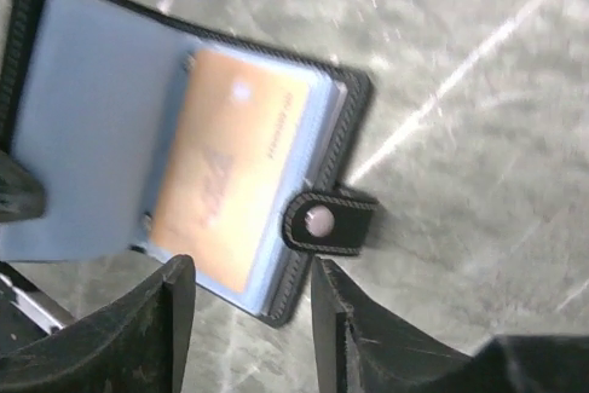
Input: How far does the hand need to go straight ahead to be even with the black bifold card holder at column 178, row 128? I need it in mm. Leave out the unit.
Output: 84
Input: How far does the yellow-orange credit card at column 238, row 120 sit from the gripper fingertips? I need it in mm. Leave out the unit.
Output: 76
Input: Sideways move to line up with the black bifold card holder at column 178, row 128, please. I need it in mm.
Output: 34 left
